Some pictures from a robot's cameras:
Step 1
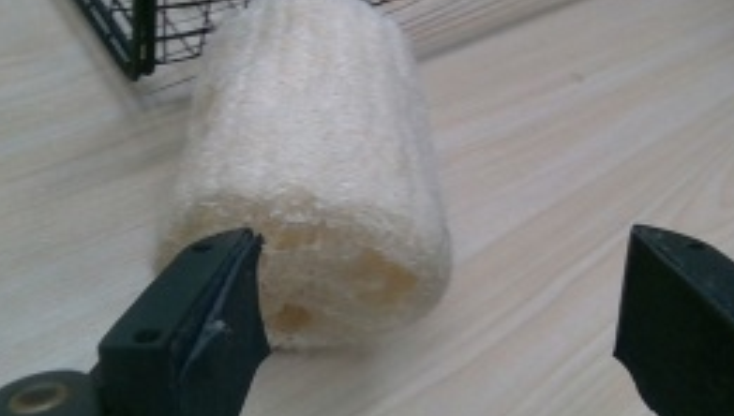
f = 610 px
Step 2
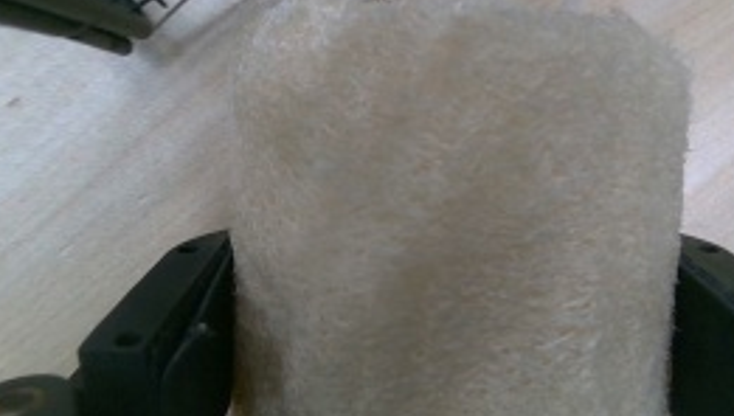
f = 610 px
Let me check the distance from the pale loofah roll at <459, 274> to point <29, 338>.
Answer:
9.4cm
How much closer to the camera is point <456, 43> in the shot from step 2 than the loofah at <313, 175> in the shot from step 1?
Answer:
5.1cm
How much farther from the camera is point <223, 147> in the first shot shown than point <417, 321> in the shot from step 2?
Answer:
5.4cm
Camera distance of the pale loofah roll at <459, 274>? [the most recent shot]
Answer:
7.0cm
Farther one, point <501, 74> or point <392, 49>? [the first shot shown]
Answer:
point <501, 74>
